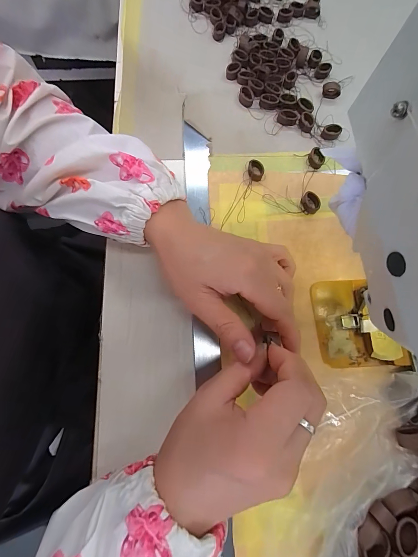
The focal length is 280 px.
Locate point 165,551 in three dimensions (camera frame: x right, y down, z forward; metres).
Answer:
(-0.020, 0.127, 0.151)

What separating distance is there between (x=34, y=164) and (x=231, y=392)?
0.22m

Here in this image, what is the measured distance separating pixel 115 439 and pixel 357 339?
214 millimetres

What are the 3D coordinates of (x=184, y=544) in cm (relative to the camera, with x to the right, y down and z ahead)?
(-1.2, 12.7, 15.5)

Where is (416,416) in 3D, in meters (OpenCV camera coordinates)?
(0.165, 0.106, 0.235)

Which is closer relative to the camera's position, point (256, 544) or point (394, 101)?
point (394, 101)

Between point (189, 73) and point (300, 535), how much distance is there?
1.412ft

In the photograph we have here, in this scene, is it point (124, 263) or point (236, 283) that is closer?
point (236, 283)

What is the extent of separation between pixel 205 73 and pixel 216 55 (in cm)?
3.3

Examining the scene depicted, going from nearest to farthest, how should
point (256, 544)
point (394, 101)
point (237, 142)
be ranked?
point (394, 101), point (256, 544), point (237, 142)

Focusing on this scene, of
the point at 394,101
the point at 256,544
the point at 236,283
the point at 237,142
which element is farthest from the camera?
the point at 237,142

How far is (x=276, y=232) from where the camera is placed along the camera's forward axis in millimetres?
267

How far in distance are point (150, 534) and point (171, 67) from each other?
1.326 feet

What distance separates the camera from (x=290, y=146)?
0.944 ft

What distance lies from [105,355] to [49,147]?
0.17 m

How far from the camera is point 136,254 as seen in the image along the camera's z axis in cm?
26.4

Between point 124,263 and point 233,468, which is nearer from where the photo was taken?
point 233,468

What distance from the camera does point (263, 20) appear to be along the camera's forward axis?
1.059 ft

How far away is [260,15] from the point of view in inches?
12.58

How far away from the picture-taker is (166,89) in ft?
0.97

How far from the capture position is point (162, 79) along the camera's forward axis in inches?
11.72

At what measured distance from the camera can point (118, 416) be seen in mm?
239

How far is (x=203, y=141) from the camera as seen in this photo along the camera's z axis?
0.934ft
